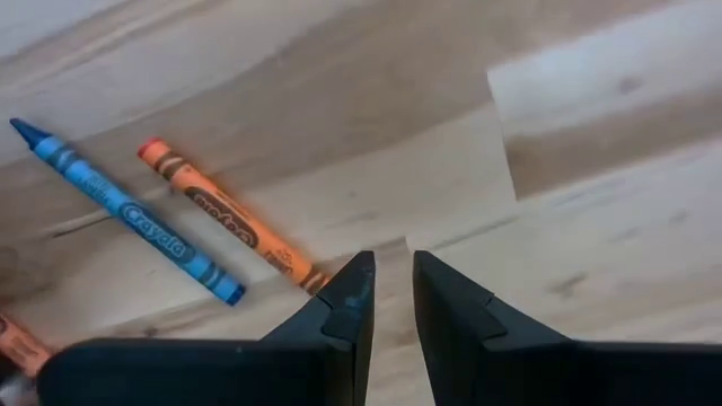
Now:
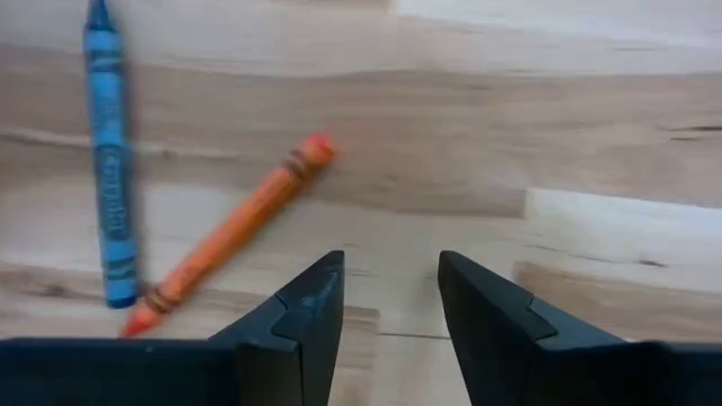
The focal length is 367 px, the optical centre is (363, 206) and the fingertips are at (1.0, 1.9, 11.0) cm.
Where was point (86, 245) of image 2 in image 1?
[153, 288]
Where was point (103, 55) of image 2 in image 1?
[58, 155]
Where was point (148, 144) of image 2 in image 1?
[151, 191]
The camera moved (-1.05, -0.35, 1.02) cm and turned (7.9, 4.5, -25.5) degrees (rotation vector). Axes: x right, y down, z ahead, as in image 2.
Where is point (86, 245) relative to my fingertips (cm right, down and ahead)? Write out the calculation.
Match in image 1: (153, 288)
Lens distortion: small, but the point shifts too little to triangulate reliably
Depth ≈ 11.9 cm
Right of the camera = (x - centre x) × depth / focal length = (86 - 363) × 11.9 / 367 = -9.0 cm
Down from the camera = (y - centre y) × depth / focal length = (245 - 206) × 11.9 / 367 = 1.3 cm
From the fingertips = (right, down, depth) - fingertips = (-9.0, 1.3, 11.9) - (1.0, 1.9, 11.0) = (-10.0, -0.6, 0.9) cm
Is that point where the fingertips would close? no
